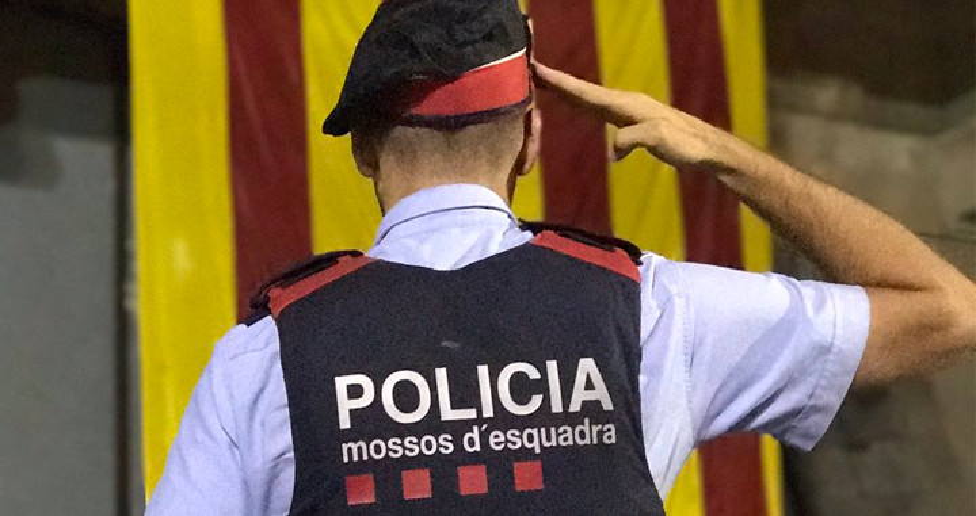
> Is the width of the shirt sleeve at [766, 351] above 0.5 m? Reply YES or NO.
NO
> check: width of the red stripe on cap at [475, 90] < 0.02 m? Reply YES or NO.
NO
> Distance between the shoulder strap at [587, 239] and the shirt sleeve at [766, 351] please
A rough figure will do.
0.2 m
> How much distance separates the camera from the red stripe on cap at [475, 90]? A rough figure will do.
1.4 m
